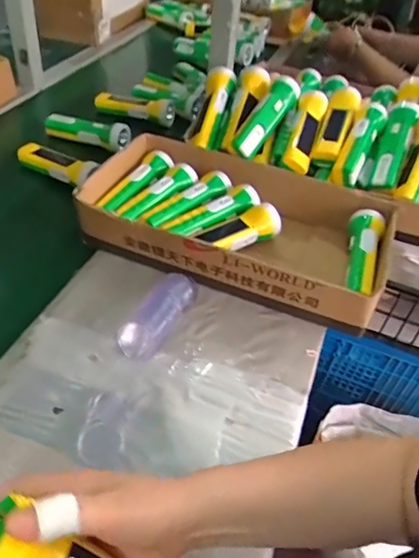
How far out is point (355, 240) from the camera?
669mm

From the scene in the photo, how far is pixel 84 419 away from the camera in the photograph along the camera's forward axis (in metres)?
0.486

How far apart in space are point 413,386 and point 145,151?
0.655m

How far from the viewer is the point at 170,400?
1.675ft

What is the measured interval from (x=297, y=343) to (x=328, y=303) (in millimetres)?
64

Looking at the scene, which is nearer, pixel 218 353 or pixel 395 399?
pixel 218 353

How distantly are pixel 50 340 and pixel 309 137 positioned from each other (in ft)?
1.661

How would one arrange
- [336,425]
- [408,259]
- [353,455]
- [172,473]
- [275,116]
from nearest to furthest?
[353,455] < [172,473] < [275,116] < [336,425] < [408,259]

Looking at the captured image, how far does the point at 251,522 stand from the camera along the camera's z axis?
33.9 centimetres

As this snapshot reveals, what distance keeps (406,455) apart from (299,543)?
0.376ft

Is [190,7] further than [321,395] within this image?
Yes

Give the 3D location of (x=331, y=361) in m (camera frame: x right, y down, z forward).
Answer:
(0.243, 0.166, 0.945)

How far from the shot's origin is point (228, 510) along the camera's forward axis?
1.077 feet

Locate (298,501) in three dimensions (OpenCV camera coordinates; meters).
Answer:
(0.067, 0.167, 0.351)

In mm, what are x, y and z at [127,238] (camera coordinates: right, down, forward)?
(-111, -54, 637)

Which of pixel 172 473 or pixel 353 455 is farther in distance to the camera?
pixel 172 473

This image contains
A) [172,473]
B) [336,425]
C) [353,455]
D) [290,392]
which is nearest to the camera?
[353,455]

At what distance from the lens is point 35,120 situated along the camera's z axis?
3.632 feet

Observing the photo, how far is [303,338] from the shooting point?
0.602m

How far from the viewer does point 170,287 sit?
0.598 metres

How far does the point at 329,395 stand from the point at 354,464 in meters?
0.639

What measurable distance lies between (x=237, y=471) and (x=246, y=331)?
269mm

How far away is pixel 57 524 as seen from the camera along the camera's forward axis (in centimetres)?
26.2
